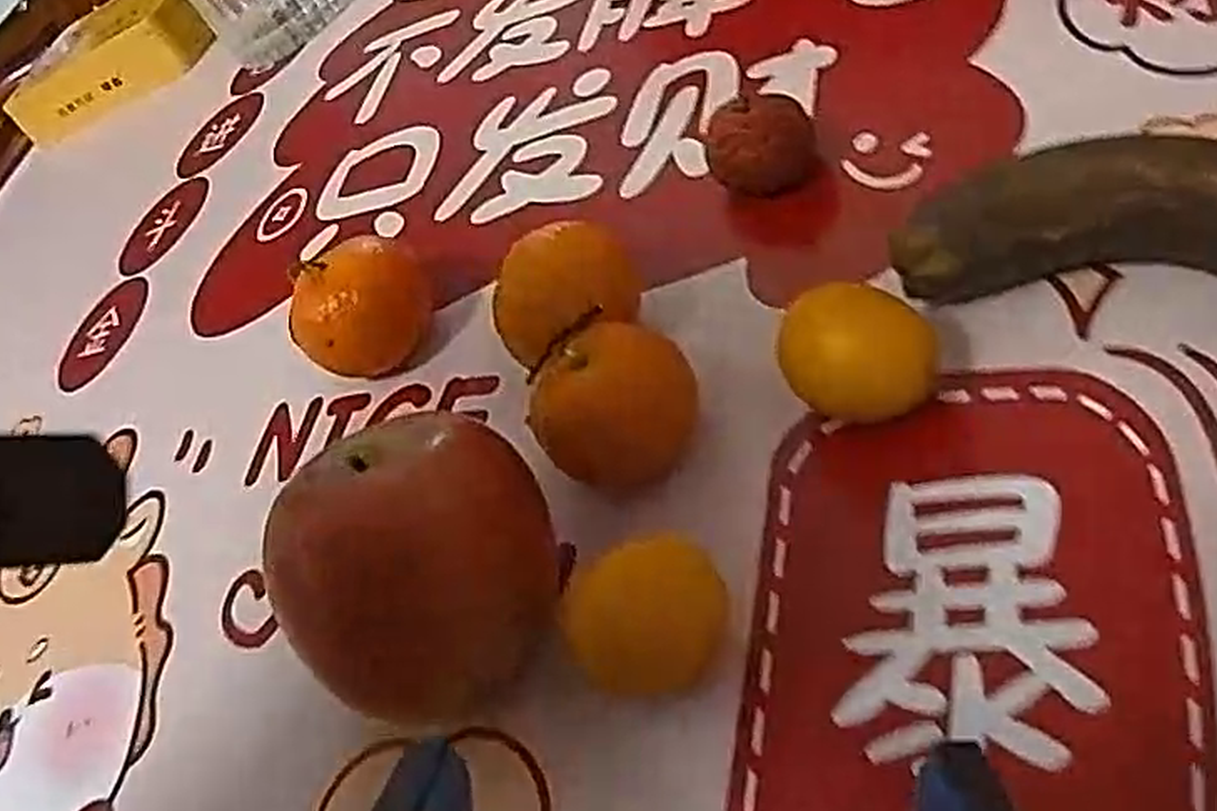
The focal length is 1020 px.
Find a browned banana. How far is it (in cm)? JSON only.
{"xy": [1207, 251], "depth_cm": 21.1}
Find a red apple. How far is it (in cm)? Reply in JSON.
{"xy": [414, 568], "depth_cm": 19.5}
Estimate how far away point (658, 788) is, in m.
0.21
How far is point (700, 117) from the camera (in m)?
0.32
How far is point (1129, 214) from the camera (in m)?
0.21
